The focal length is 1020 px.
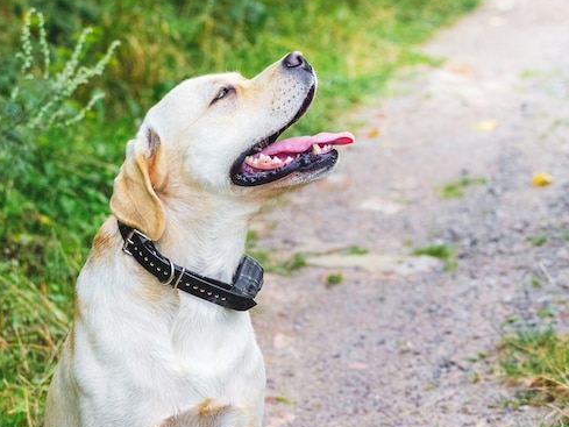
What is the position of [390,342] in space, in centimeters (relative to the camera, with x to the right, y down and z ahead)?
(51, 62, 491)

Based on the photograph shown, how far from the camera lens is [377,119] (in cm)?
782

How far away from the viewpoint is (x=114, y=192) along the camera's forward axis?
317 cm

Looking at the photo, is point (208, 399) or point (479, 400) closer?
point (208, 399)

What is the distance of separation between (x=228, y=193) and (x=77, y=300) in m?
0.61

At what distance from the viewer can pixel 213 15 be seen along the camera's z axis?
8.35 metres

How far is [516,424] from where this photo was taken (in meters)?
3.98

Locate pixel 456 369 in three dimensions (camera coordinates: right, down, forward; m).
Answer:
(0.77, 0.69, 4.55)

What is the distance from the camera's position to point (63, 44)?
7.41 m

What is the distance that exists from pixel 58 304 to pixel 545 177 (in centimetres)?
314

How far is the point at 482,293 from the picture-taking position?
5.20m

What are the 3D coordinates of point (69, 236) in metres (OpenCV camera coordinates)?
(-1.12, 0.12, 5.32)

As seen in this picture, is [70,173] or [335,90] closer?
[70,173]

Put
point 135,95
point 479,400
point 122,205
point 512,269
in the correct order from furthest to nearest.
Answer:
point 135,95, point 512,269, point 479,400, point 122,205

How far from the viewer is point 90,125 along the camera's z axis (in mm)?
6879

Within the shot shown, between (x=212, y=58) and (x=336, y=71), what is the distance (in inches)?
46.9

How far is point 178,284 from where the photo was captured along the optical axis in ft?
10.7

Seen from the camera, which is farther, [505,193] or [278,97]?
[505,193]

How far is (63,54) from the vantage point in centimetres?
614

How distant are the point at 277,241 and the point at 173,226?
278 cm

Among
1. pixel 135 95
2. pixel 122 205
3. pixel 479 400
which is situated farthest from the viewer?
pixel 135 95

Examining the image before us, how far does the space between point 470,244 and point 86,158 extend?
7.44ft

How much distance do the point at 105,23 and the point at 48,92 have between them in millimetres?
2713
